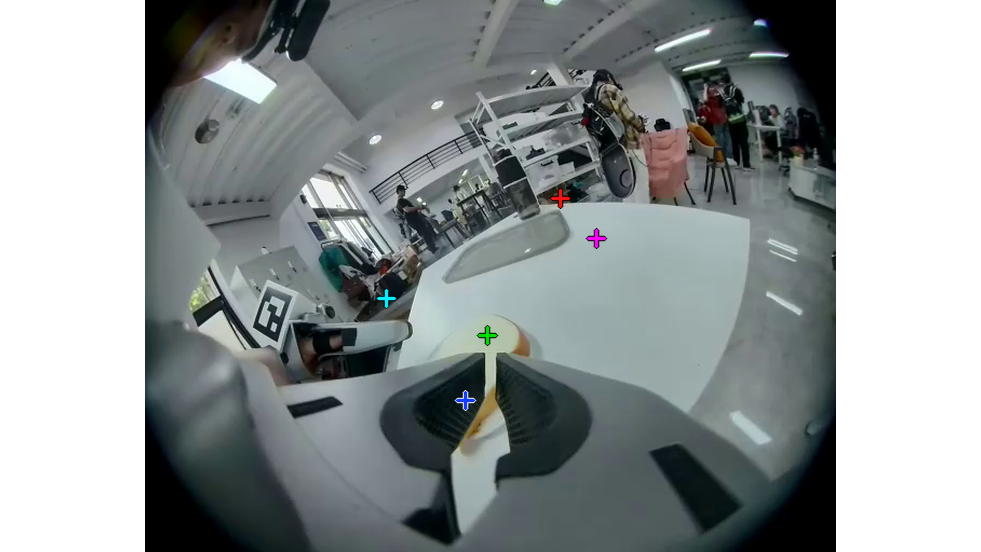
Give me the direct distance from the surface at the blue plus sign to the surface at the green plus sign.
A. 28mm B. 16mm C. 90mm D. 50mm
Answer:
C. 90mm
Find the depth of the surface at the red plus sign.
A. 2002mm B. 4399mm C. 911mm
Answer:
A. 2002mm
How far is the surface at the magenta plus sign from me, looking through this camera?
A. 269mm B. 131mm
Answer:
A. 269mm
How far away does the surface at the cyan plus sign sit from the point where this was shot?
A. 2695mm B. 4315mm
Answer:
A. 2695mm
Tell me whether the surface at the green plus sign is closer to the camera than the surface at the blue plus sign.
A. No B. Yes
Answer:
A. No
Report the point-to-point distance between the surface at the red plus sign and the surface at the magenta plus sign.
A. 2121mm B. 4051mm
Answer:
A. 2121mm
